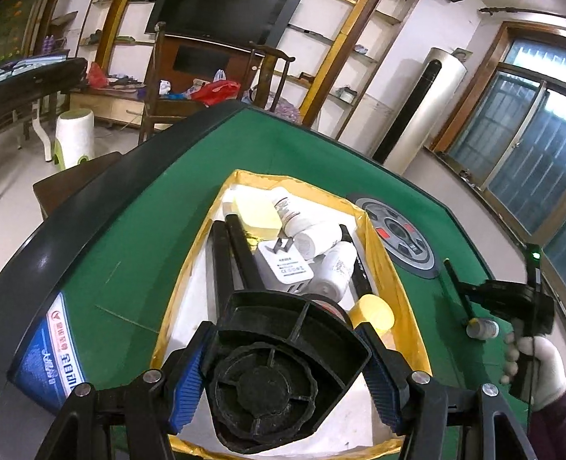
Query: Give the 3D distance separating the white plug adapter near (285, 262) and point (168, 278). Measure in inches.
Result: 3.9 inches
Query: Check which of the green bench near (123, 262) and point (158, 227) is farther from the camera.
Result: Point (158, 227)
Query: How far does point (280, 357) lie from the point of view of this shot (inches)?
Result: 3.5 inches
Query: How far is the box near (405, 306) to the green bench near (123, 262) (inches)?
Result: 9.8 inches
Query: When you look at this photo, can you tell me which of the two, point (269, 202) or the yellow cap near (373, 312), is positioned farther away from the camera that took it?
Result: Point (269, 202)
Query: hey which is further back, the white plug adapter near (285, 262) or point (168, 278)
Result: The white plug adapter near (285, 262)
